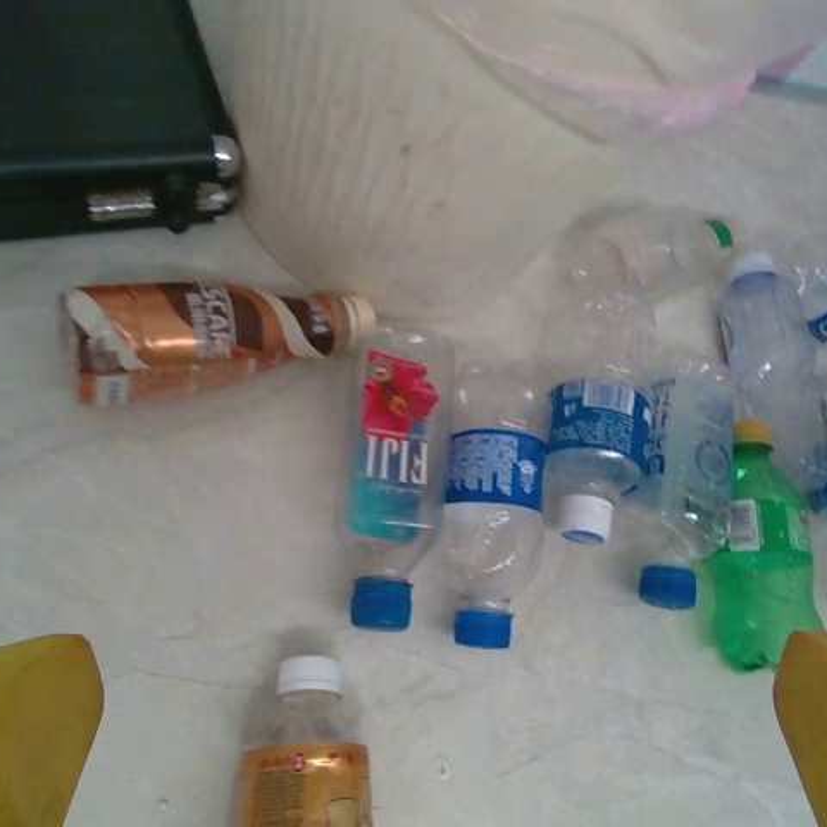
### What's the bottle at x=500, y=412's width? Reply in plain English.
Approximately 5.1 centimeters.

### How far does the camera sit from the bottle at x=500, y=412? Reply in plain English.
I'd estimate 38.3 centimeters.

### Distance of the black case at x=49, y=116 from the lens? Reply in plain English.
Its depth is about 33.7 centimeters.

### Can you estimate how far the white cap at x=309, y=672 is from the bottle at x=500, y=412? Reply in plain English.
The distance is about 16.9 centimeters.

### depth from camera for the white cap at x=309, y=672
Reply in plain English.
Its depth is about 31.9 centimeters.

